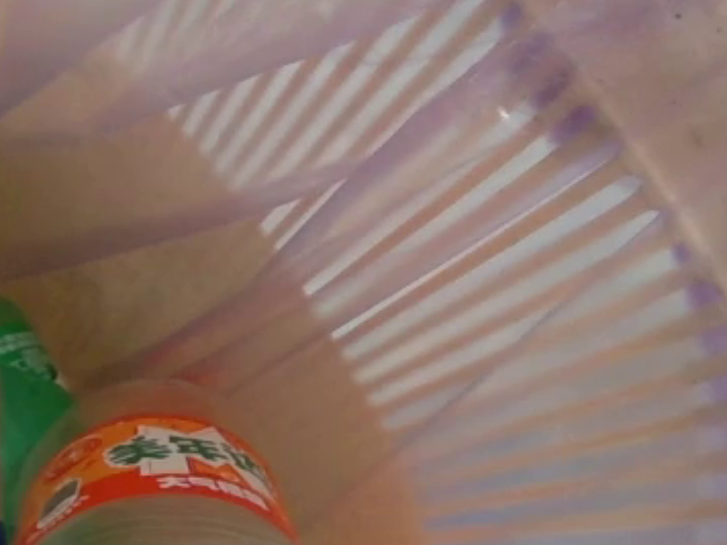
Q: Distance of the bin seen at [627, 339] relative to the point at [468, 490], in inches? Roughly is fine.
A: 2 inches or so.
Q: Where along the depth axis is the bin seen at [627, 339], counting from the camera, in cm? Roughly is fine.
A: I'd estimate 12 centimetres.
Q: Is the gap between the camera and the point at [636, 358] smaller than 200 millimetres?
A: Yes
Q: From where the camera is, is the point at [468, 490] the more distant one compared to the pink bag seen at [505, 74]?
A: Yes
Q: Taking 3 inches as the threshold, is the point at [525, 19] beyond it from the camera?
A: Yes
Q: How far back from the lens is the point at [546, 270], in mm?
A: The depth is 126 millimetres.
